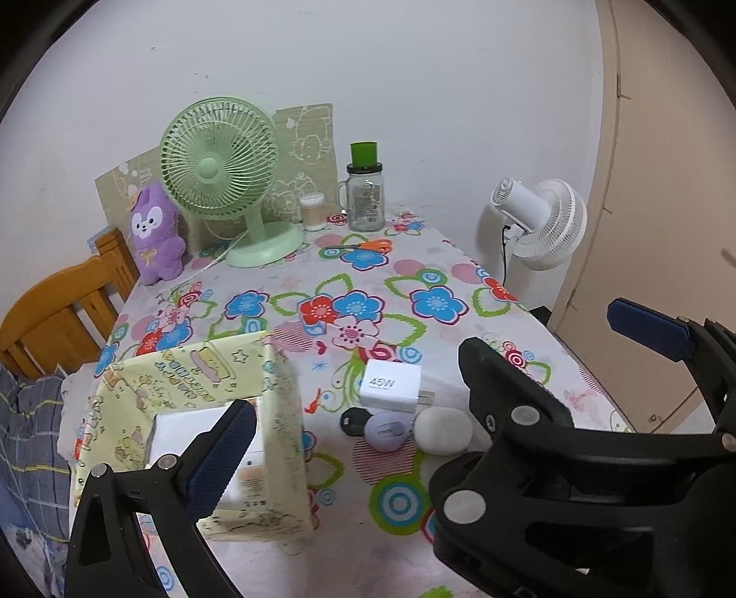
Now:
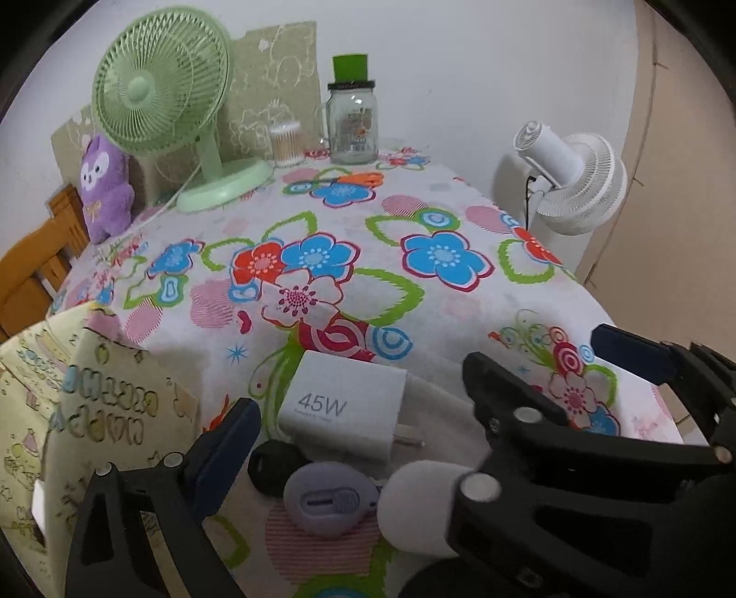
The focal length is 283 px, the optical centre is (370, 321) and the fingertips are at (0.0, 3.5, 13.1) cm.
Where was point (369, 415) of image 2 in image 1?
[406, 386]
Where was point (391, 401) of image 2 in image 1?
[415, 380]
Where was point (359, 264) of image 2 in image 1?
[385, 311]
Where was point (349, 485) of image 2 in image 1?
[399, 420]
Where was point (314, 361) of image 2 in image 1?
[374, 363]
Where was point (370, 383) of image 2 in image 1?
[404, 371]
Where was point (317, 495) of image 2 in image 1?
[383, 427]
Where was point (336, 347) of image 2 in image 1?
[380, 358]
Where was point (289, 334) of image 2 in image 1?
[352, 353]
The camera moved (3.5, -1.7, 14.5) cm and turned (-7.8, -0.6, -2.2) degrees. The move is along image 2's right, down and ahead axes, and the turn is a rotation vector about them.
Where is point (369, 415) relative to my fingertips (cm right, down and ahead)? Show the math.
In image 1: (406, 386)
Lens distortion: small
With the camera's turn undone = (406, 386) rotated by (7.8, 0.6, 2.2) degrees = (406, 348)
Shift in y = 348 - 415 = -67 px
Pixels from centre = 348 - 321 = 27 px
Depth = (focal length · move down - pixels from centre · move ahead) / shift = (283 · (-1.7) - 27 · 14.5) / (-67) = (-481.1 - 391.5) / (-67) = -872.6 / (-67) = 13.0 cm
Right of the camera ≈ -0.1 cm
Down from the camera ≈ 4.5 cm
From the fingertips = (right, down, depth) - fingertips = (-0.1, 4.5, 13.0) - (0.0, 3.5, 13.1) = (-0.1, 1.0, -0.1) cm
If I closed now, would that point be between the fingertips? yes
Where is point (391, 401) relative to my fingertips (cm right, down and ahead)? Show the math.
In image 1: (415, 380)
Lens distortion: small
With the camera's turn undone = (415, 380) rotated by (7.8, 0.6, 2.2) degrees = (416, 342)
Shift in y = 342 - 401 = -59 px
Pixels from centre = 342 - 321 = 21 px
Depth = (focal length · move down - pixels from centre · move ahead) / shift = (283 · (-1.7) - 21 · 14.5) / (-59) = (-481.1 - 304.5) / (-59) = -785.6 / (-59) = 13.3 cm
Right of the camera = (x - centre x) · depth / focal length = (391 - 370) · 13.3 / 283 = 1.0 cm
Down from the camera = (y - centre y) · depth / focal length = (401 - 321) · 13.3 / 283 = 3.8 cm
From the fingertips = (right, down, depth) - fingertips = (1.0, 3.8, 13.3) - (0.0, 3.5, 13.1) = (1.0, 0.3, 0.2) cm
If I closed now, would that point be between the fingertips? yes
